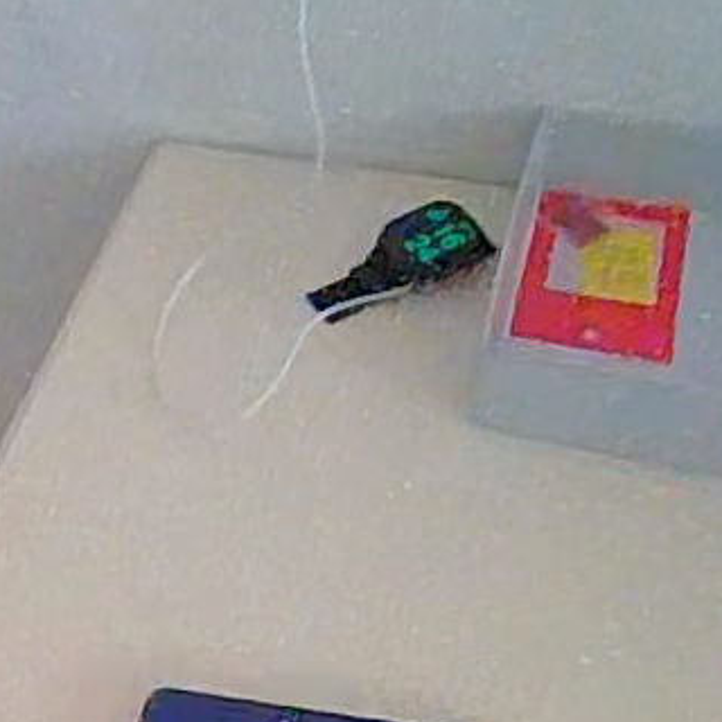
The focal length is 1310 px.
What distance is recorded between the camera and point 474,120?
2.117ft

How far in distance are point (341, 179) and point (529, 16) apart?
0.411ft

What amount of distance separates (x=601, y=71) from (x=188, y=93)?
199 mm

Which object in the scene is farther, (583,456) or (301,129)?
(301,129)

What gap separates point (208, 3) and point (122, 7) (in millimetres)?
41

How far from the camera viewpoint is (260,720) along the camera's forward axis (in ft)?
1.556

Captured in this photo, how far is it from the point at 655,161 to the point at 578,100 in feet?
0.161

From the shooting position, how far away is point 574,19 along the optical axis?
602 mm

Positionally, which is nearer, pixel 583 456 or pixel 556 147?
pixel 583 456

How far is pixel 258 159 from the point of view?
26.14 inches

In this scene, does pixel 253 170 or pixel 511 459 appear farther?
pixel 253 170

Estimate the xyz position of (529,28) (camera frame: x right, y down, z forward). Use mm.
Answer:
(78, -154, 610)

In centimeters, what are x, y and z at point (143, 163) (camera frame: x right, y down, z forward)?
(-11.2, -10.1, 66.4)

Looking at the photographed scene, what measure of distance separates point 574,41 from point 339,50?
0.109 meters

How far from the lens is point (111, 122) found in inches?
25.89

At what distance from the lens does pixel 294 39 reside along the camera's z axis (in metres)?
0.613

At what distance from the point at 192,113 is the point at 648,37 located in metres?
0.221

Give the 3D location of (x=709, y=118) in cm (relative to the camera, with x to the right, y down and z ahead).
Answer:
(16.3, -11.4, 62.7)

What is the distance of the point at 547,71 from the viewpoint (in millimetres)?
627

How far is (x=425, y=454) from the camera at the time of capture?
1.962 feet

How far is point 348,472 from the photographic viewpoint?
0.595 meters
